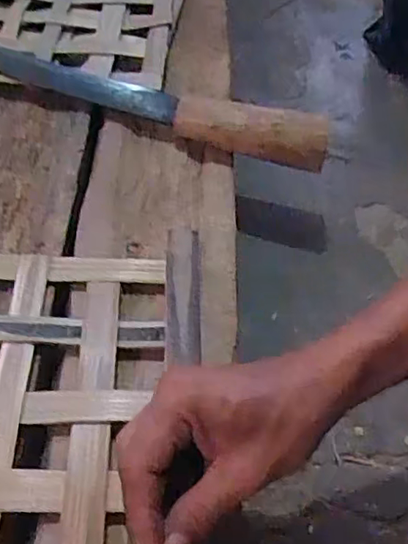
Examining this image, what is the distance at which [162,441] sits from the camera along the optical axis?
260mm

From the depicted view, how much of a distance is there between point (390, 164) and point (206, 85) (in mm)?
205

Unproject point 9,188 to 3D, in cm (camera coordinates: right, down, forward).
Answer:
(-15.8, -6.7, 47.6)

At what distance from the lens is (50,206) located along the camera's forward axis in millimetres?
461

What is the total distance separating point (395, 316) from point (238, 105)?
0.886 ft

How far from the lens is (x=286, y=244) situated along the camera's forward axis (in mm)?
523

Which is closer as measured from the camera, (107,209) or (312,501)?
(312,501)

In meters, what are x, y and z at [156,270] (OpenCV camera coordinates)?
(-0.034, 0.000, 0.417)

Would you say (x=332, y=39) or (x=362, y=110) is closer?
(x=362, y=110)

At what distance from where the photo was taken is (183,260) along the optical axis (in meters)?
0.41

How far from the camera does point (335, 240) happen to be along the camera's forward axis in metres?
0.54

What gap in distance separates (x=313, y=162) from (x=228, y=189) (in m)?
0.07

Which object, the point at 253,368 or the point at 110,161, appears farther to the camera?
the point at 110,161

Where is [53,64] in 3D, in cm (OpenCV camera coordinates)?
(-14.0, -19.2, 55.7)

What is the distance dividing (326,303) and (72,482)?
26.1 cm

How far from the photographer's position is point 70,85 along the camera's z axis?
537mm

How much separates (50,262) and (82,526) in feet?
0.62

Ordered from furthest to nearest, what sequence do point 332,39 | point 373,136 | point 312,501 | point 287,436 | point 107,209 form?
point 332,39 → point 373,136 → point 107,209 → point 312,501 → point 287,436

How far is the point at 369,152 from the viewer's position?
631 millimetres

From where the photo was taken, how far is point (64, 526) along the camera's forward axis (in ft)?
0.99

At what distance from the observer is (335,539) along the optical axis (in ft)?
1.19

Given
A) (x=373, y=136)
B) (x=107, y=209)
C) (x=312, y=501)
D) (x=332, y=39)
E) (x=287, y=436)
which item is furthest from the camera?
(x=332, y=39)

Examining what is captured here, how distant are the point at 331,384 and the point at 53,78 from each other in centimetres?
40.0
